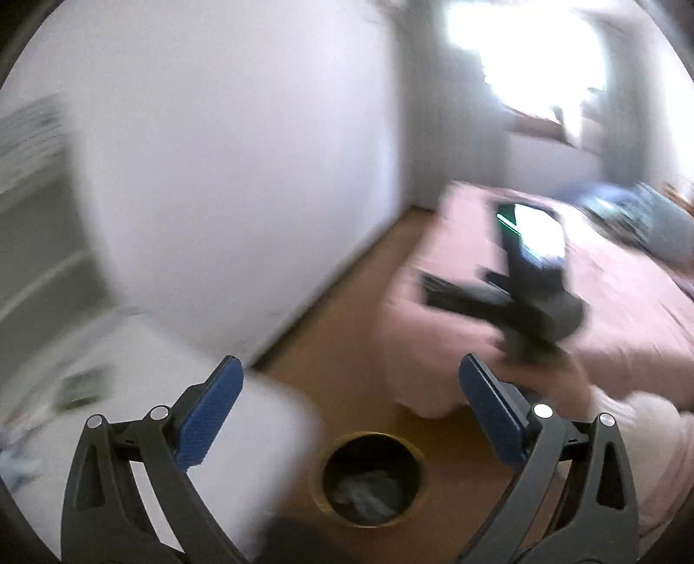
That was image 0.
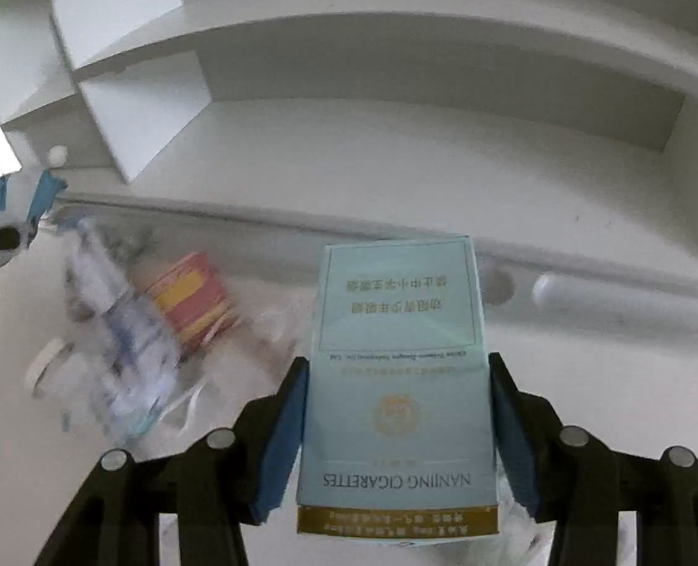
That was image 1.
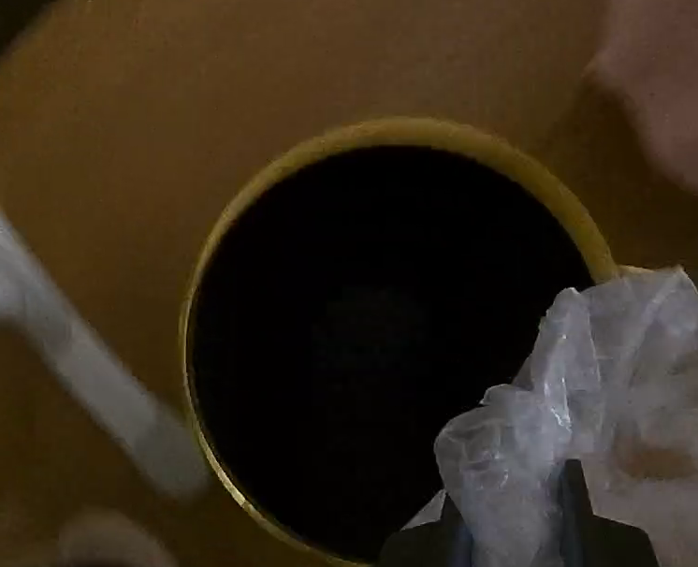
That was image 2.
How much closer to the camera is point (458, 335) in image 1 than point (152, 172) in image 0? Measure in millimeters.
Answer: 362 millimetres
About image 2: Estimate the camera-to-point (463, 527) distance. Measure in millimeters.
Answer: 97 millimetres
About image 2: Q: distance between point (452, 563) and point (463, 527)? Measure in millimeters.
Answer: 14 millimetres
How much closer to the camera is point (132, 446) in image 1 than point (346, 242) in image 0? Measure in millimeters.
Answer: 1349 millimetres
